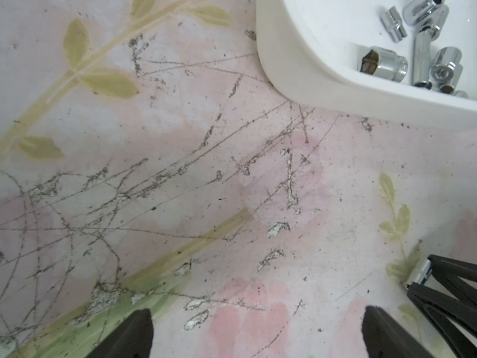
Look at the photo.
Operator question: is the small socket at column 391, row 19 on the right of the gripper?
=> yes
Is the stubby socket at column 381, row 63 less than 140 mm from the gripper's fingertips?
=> no
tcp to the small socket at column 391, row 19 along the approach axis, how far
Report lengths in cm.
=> 19.2 cm
